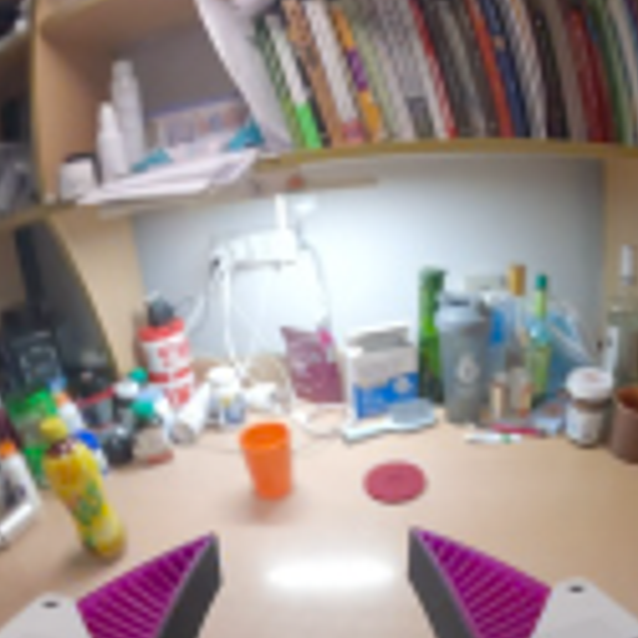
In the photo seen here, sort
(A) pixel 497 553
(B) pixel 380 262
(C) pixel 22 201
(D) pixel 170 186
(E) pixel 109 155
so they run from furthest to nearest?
(B) pixel 380 262 > (C) pixel 22 201 > (E) pixel 109 155 > (D) pixel 170 186 > (A) pixel 497 553

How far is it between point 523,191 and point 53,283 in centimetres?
117.9

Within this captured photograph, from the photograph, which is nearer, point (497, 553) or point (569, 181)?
point (497, 553)

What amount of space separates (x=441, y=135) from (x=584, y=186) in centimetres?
50.2

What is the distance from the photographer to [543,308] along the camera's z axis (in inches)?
27.40

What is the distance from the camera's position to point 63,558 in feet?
1.602

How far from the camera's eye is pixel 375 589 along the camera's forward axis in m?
0.429

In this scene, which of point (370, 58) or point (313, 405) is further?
point (313, 405)

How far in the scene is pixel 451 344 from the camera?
2.276ft

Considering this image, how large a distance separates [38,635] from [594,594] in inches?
5.22

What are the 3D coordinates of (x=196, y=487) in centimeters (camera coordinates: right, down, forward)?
(-19.4, 26.2, 64.9)

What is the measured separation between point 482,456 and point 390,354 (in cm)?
23.5

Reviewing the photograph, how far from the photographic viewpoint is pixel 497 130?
54.7cm

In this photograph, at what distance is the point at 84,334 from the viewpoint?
1089mm

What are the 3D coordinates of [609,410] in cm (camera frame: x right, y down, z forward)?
(47.8, 13.7, 60.6)

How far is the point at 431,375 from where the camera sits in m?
0.810

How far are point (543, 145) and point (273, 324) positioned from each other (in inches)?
28.27

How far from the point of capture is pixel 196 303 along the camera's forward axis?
3.424 feet

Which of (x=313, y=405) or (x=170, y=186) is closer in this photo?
(x=170, y=186)

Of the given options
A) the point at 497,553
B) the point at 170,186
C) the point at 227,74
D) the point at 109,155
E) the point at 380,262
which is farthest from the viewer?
the point at 380,262

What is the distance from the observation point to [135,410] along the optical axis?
693mm

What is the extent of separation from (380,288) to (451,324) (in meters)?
0.317

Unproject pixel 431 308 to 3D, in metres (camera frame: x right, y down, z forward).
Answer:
(0.198, -0.021, 0.773)
